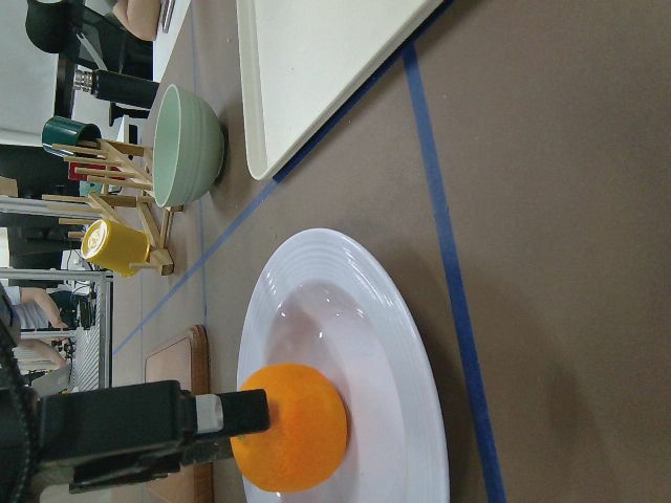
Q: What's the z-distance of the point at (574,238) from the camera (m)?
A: about 0.178 m
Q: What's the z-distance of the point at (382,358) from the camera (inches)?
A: about 10.0 in
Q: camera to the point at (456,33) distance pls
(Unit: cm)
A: about 23.5 cm
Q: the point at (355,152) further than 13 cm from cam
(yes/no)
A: yes
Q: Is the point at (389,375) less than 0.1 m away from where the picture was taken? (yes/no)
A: no
